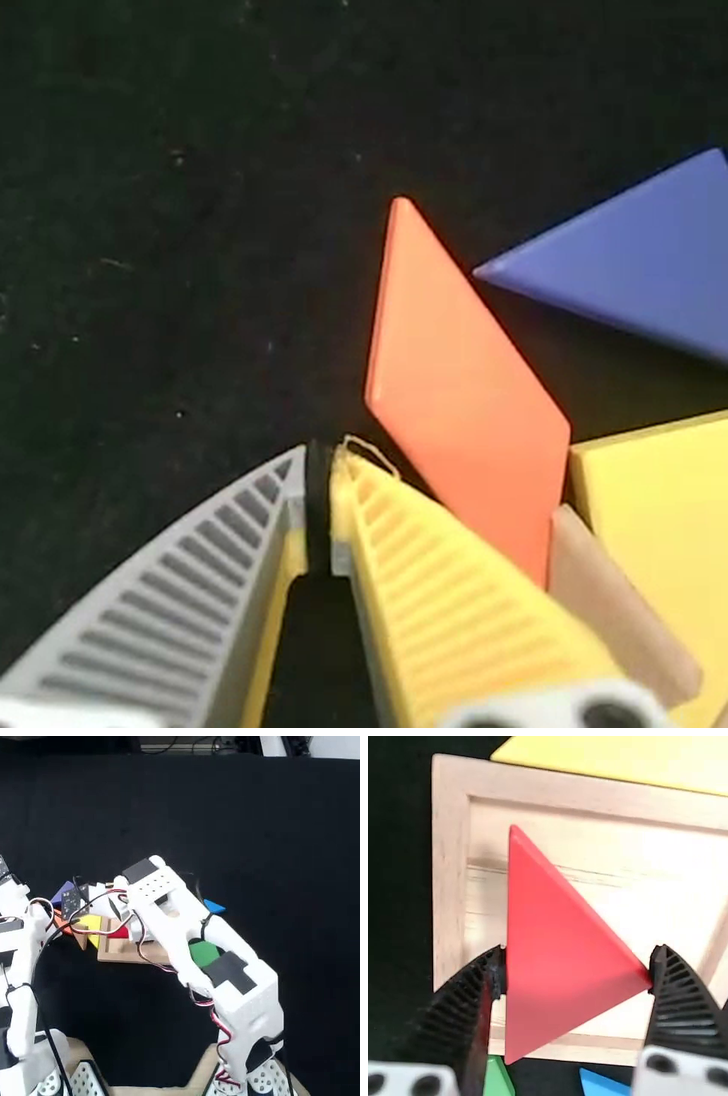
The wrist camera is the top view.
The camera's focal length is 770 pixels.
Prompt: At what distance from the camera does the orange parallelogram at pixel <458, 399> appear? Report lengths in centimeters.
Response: About 13.2 centimeters.

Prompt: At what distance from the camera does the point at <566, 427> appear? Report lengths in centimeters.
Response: About 13.5 centimeters.

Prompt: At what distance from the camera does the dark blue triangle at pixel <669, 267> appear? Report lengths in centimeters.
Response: About 13.6 centimeters.

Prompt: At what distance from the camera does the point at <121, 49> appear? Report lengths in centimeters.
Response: About 13.4 centimeters.

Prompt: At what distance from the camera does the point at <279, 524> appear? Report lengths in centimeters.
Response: About 11.1 centimeters.

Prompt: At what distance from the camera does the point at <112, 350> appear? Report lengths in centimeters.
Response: About 13.3 centimeters.

